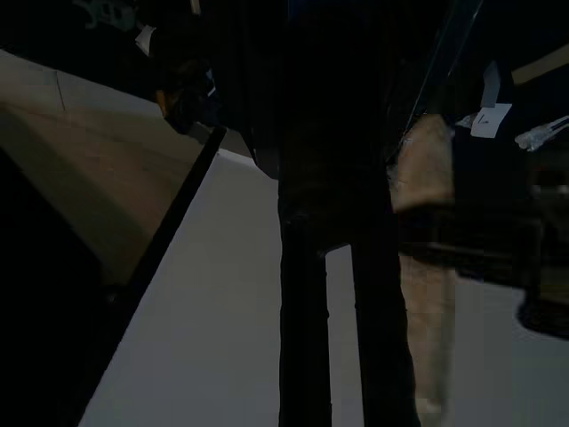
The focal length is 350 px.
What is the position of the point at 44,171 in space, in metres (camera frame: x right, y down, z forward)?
(-0.566, -0.113, 0.815)

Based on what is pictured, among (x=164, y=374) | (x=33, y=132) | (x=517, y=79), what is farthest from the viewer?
(x=33, y=132)

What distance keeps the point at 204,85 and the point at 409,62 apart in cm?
47.7

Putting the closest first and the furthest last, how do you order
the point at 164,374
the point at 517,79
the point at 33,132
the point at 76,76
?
1. the point at 164,374
2. the point at 517,79
3. the point at 76,76
4. the point at 33,132

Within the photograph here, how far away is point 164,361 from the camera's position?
1.241 feet

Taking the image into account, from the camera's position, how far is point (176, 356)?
386 millimetres

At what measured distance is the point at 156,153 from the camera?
68.9 centimetres

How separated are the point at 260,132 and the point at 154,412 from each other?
1.198 ft

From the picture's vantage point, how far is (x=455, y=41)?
0.201ft

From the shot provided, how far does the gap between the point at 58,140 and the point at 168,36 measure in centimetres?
43.0

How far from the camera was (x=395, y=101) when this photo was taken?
0.07m

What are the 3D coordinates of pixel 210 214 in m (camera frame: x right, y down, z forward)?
(-0.111, -0.007, 0.515)

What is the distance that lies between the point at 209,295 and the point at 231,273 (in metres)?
0.04

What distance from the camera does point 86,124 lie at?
67.4cm

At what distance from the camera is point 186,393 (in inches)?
14.41

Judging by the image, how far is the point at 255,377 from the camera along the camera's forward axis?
39.6 centimetres

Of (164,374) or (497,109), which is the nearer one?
(164,374)

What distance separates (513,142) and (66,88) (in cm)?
75.6

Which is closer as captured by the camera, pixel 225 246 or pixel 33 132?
pixel 225 246

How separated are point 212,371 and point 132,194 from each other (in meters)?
0.54

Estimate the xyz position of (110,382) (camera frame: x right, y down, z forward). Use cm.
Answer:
(-17.8, 16.4, 35.2)

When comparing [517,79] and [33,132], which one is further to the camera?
[33,132]

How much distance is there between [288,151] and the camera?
0.228 feet
